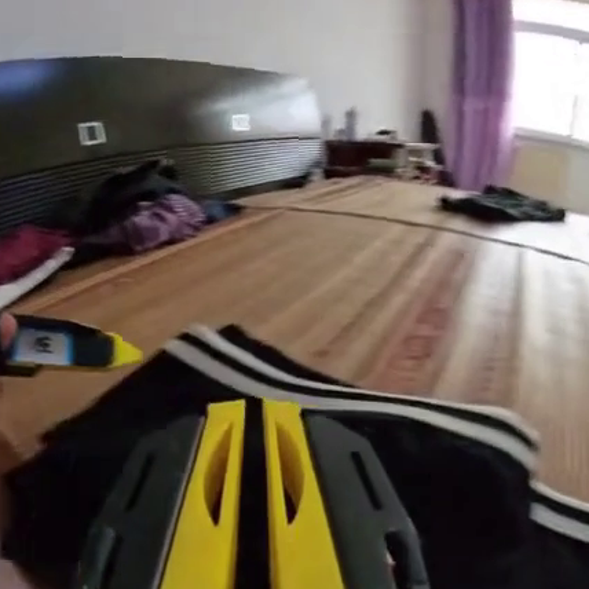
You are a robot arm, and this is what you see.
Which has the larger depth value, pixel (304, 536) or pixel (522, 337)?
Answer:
Pixel (522, 337)
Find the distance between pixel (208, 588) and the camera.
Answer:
5.3 cm
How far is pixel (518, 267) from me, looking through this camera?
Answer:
81.9 cm
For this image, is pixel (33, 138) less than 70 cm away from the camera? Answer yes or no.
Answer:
No
